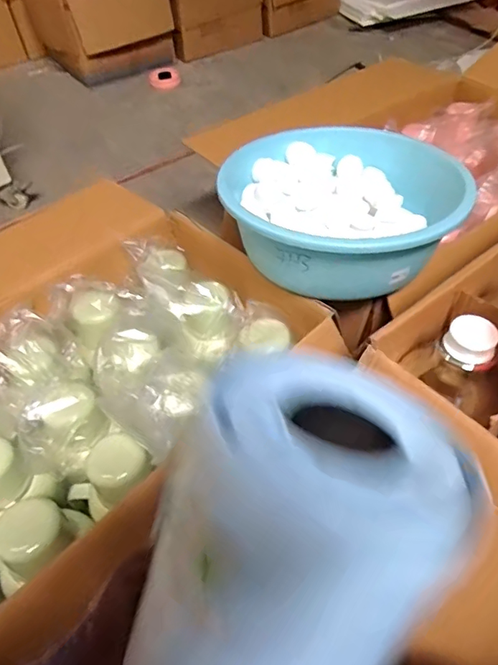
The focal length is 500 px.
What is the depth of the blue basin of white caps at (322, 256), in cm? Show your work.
Opposite edges: (216, 193), (477, 193)
Real size ≈ 40.3 cm
Apparent size = 477 − 216 = 261 px
Distance = focal length × real size / apparent size = 500 × 40.3 / 261 = 77.2 cm
